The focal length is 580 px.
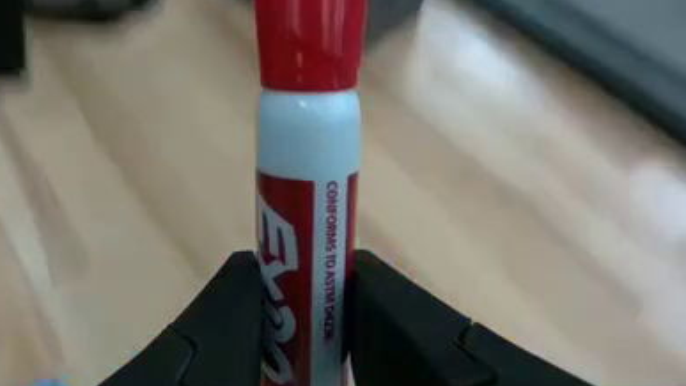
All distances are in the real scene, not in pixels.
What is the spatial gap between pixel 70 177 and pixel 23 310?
0.11m

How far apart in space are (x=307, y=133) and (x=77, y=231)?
14.30 inches

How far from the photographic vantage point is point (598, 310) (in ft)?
1.29

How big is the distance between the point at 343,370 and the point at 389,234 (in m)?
0.31

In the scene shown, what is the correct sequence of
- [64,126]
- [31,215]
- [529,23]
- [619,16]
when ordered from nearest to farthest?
1. [31,215]
2. [64,126]
3. [529,23]
4. [619,16]

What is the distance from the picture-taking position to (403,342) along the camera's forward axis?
7.5cm

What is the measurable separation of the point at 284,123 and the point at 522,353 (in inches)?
1.76

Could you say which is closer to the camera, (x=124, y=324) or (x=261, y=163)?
(x=261, y=163)

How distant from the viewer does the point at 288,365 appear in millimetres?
97

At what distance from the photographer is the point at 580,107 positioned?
0.49m

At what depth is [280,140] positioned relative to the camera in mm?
88

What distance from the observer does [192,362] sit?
0.210 ft

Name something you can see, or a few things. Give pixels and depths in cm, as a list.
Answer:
- red cap (311, 11): 8.3 cm

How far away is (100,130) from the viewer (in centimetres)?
44.8

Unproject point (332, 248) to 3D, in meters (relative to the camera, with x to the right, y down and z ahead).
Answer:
(-0.002, 0.009, 0.094)

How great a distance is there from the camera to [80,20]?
0.616ft

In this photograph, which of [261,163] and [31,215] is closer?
[261,163]

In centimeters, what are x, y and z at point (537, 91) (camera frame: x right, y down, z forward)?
(15.7, -8.4, 49.9)
